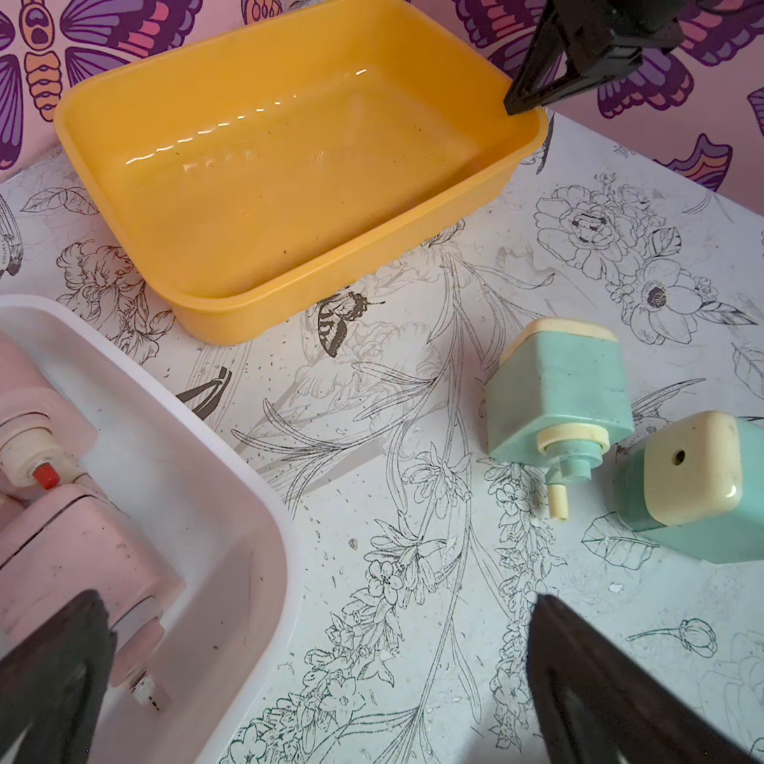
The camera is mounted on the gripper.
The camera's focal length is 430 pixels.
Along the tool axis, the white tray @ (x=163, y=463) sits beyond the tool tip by 16 cm.
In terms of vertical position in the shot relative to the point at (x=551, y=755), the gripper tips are further up.
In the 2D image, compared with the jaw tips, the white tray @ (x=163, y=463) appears higher.
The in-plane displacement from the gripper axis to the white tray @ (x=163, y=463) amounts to 10 cm to the left and 8 cm down.
